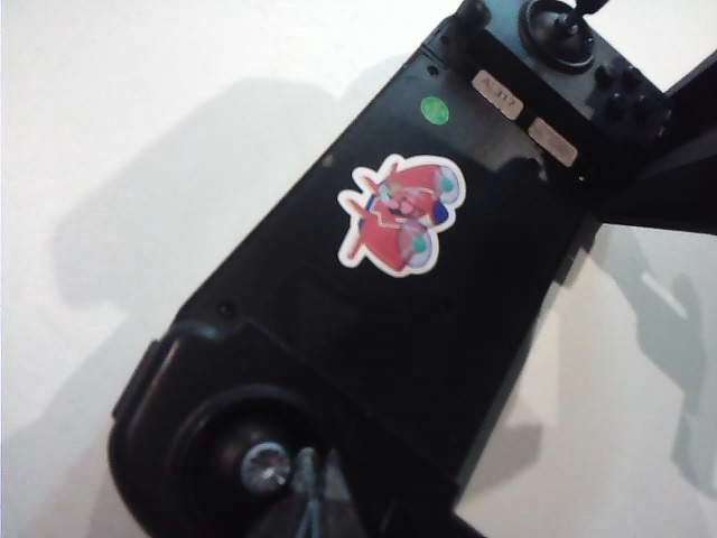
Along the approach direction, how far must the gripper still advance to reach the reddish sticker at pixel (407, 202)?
~7.3 cm

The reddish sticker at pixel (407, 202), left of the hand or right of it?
right

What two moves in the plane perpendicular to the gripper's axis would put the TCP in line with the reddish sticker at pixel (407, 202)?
right 2.0 cm, up 2.5 cm

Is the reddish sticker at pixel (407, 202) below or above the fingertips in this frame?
above

